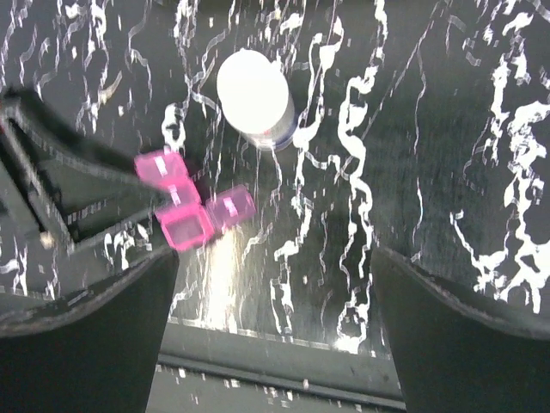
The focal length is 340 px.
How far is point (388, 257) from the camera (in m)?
0.126
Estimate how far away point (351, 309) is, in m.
0.281
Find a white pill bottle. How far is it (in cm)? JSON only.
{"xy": [254, 96], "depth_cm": 22.6}
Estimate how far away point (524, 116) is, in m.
0.268
